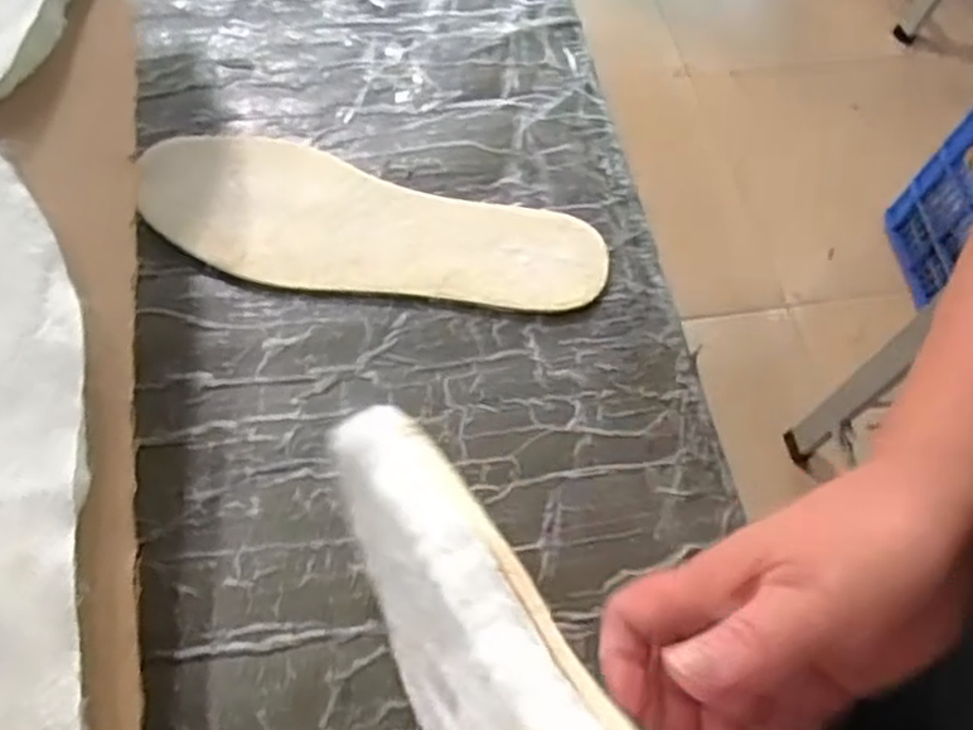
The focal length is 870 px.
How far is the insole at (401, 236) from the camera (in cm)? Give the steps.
Endpoints: (136, 194), (609, 263)
Real span ≈ 27.2 cm
Span in pixels = √((609 - 136)² + (263 - 194)²) = 478 px
Depth = focal length × real span / span in pixels = 870 × 27.2 / 478 = 49.5 cm
